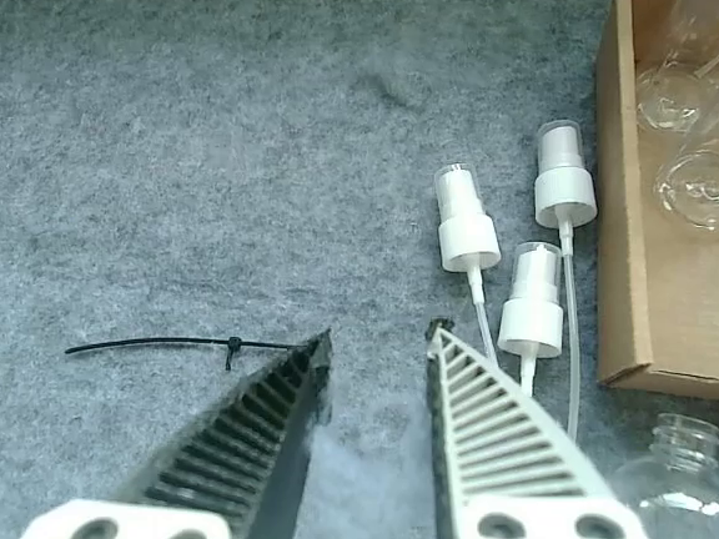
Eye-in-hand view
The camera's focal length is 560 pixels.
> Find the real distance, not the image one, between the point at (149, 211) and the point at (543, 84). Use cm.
19.2
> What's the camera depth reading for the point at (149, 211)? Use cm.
26.2
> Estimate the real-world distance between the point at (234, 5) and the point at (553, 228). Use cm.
20.1
